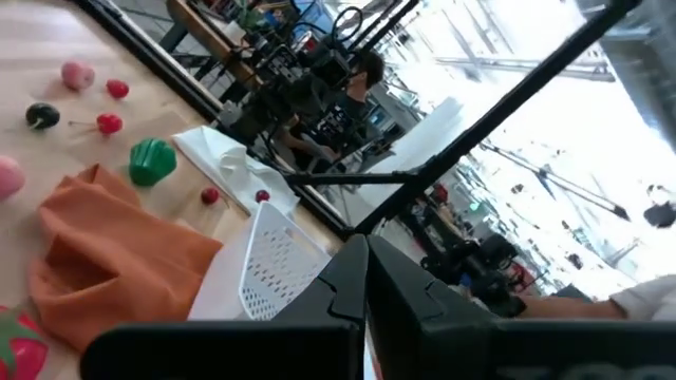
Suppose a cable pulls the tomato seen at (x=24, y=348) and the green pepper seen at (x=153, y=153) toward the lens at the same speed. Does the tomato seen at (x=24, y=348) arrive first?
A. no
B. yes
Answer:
B.
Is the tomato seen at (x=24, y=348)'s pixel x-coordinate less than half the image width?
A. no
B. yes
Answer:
B.
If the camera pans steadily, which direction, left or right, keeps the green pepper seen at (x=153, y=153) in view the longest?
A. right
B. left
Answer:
B.
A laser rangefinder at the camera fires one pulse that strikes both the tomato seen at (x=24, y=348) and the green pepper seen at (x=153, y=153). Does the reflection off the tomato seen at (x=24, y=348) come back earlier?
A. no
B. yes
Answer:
B.
